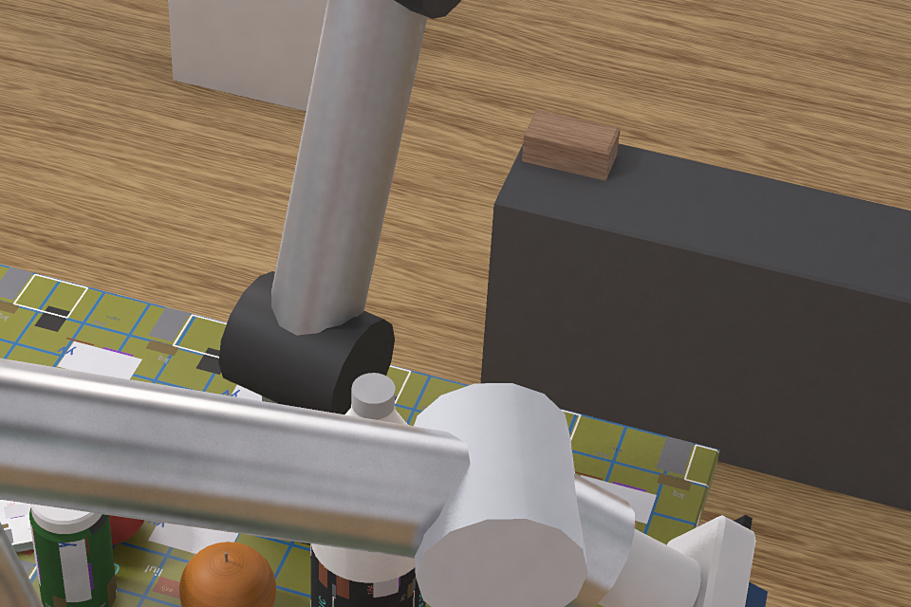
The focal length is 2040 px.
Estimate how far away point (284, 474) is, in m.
1.057
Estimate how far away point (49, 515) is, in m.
1.551
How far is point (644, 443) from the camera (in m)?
1.806
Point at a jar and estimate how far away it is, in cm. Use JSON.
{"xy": [73, 557], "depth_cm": 157.0}
